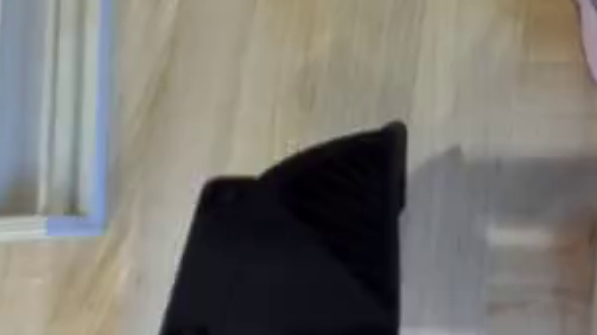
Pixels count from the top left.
**Question:** How far does point [379, 54] sit from point [280, 80], in inches? Spell it out.
**Answer:** two inches

**Question:** Say which is more distant from the camera: point [556, 169] or point [199, 137].
**Answer:** point [199, 137]

**Question:** Is the distance from the camera to point [280, 80] smaller than the distance from the camera to point [594, 92]?
**Answer:** no

**Question:** Straight-line distance, point [556, 169] to point [508, 14], in inches? Spell it out.
**Answer:** three inches

**Question:** How far are point [594, 92] and point [153, 322] from each other, in inches? Spell it out.
**Answer:** ten inches

**Question:** From this vantage point, how far off is point [153, 322], in inches? Spell it out.
**Answer:** fifteen inches

**Question:** depth from camera for point [379, 54]
[inches] Spell it out.
**Answer:** fourteen inches

**Question:** Estimate depth: point [508, 14]. [inches] Spell it out.
**Answer:** thirteen inches

